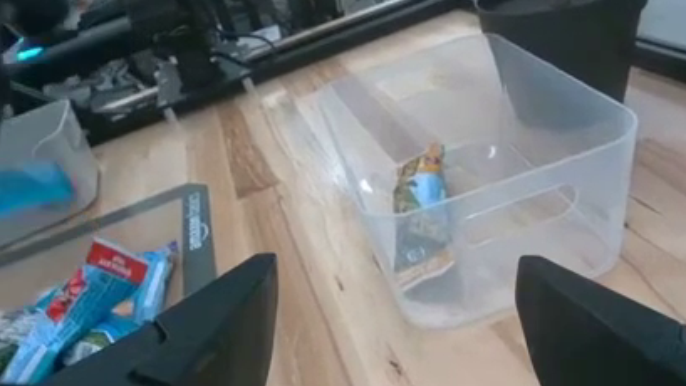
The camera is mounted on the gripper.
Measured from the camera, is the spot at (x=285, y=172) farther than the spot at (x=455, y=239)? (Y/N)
Y.
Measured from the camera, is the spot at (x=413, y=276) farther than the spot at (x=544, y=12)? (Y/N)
N.
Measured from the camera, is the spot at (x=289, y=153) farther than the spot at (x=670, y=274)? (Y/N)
Y.
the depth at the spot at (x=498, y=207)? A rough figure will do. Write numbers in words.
Twenty-five centimetres.
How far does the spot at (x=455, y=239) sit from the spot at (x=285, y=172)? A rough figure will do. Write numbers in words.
Twenty-six centimetres.
